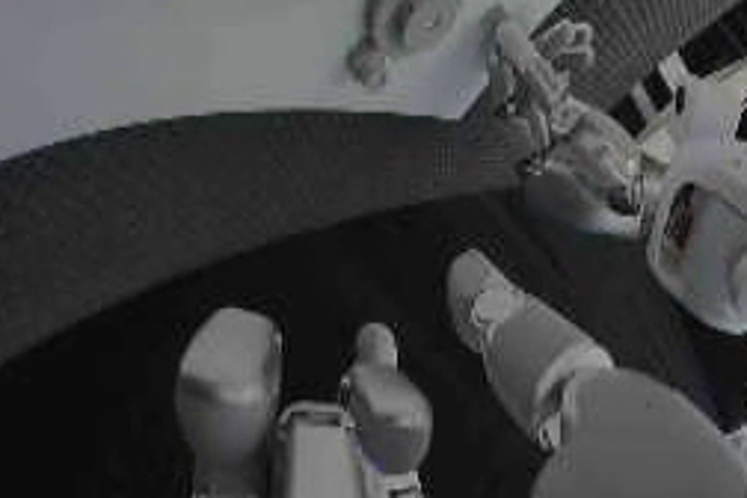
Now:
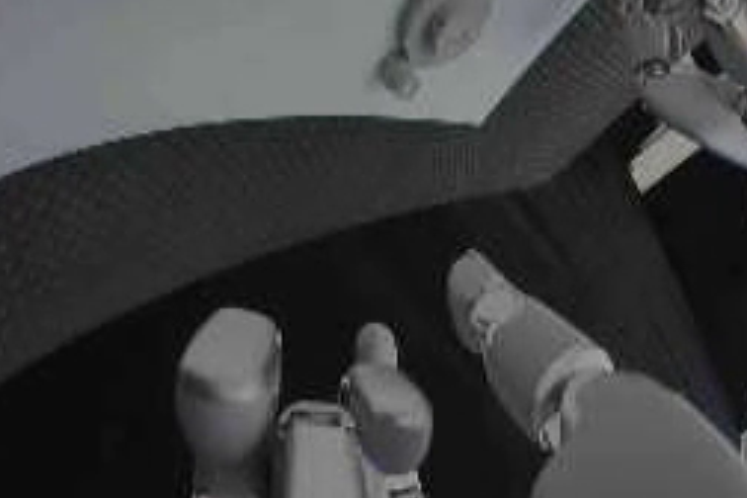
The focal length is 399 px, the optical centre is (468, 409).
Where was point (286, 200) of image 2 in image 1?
[255, 196]
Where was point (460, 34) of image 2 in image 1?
[432, 22]
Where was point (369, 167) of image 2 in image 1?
[342, 162]
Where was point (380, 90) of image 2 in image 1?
[349, 82]
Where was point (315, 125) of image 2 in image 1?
[283, 119]
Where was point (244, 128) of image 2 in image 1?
[207, 122]
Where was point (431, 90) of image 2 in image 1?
[403, 82]
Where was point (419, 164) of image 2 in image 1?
[396, 160]
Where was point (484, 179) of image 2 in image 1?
[466, 176]
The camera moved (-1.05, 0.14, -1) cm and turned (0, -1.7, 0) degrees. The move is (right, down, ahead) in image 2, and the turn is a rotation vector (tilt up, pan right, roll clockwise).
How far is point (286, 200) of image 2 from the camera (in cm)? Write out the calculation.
In image 1: (255, 196)
Lens distortion: too large to triangulate
Depth: about 25.9 cm
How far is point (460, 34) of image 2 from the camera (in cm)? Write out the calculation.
In image 1: (432, 22)
Lens distortion: too large to triangulate
Depth: about 19.0 cm
